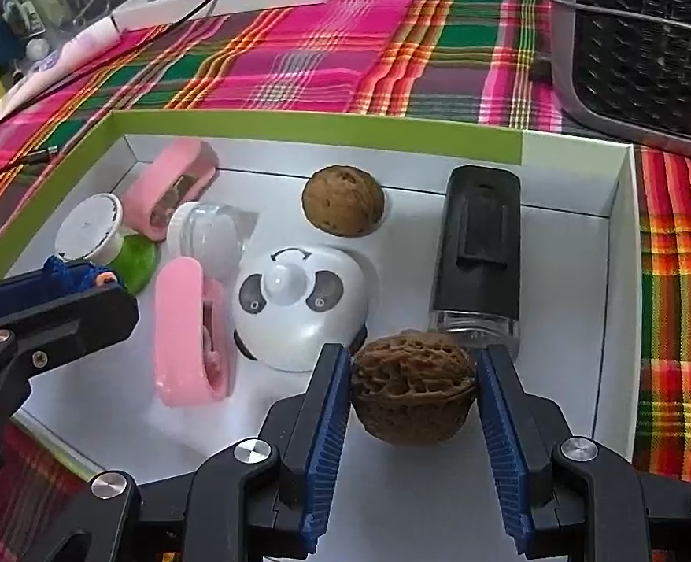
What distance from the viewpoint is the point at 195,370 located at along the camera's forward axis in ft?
0.441

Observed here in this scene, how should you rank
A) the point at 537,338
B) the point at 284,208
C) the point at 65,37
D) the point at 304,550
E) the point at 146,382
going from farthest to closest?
1. the point at 65,37
2. the point at 284,208
3. the point at 146,382
4. the point at 537,338
5. the point at 304,550

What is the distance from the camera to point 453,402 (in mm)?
108

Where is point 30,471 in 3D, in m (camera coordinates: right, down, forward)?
(-0.123, 0.075, 0.147)

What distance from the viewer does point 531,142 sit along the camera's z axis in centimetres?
14.7

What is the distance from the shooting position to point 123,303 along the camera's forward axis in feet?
0.455

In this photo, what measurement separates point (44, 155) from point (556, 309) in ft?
1.052

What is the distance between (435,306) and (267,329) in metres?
0.051

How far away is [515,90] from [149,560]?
0.773 feet

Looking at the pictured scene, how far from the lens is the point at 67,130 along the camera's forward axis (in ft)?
0.994

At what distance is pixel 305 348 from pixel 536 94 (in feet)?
0.548

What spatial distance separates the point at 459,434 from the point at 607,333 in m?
0.054

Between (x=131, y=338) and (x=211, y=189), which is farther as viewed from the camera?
(x=211, y=189)

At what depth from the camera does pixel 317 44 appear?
0.959 ft

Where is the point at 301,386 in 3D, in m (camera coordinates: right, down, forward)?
(-0.014, 0.033, 0.148)

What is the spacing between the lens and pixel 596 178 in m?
0.146

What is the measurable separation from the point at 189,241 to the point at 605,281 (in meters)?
0.142

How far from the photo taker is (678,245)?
0.472 ft

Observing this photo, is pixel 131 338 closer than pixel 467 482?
No

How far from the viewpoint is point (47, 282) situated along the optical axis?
0.447ft

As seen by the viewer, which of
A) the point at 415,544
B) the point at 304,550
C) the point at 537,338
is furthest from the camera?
the point at 537,338

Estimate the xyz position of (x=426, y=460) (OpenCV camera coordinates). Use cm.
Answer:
(2.1, 5.0, 12.6)

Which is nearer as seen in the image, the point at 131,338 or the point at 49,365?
the point at 49,365
